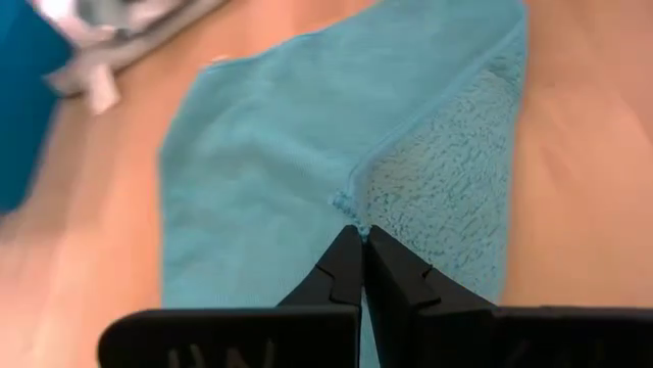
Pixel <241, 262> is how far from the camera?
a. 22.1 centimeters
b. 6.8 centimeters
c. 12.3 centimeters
a
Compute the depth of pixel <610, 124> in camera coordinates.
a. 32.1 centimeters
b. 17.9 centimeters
b
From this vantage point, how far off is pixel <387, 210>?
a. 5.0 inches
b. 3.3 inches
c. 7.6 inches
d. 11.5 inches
c
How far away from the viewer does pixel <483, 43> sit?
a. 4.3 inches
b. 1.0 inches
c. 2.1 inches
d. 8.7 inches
d
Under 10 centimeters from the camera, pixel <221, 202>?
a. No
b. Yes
a
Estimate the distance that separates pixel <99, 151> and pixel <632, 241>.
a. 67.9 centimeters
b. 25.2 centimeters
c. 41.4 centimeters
c
